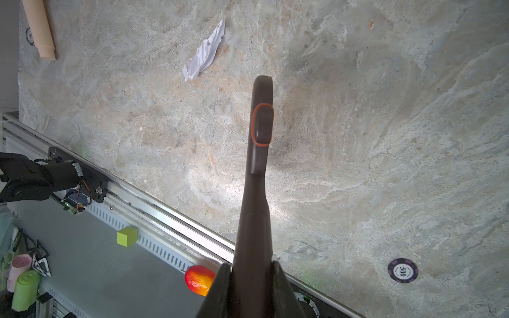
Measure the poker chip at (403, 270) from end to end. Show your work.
Actual span ~ 4.0 cm
Opposite edges: (403, 258), (403, 283)
Span in pixels = 283 - 258 = 25 px
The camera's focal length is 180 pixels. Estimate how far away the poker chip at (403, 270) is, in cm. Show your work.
Distance = focal length * actual span / span in pixels = 180 * 4.0 / 25 = 28.8 cm
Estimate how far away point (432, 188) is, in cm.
26.2
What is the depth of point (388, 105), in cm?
26.2
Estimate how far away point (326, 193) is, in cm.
30.6
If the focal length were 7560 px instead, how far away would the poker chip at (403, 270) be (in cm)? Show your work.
Distance = focal length * actual span / span in pixels = 7560 * 4.0 / 25 = 1209.6 cm
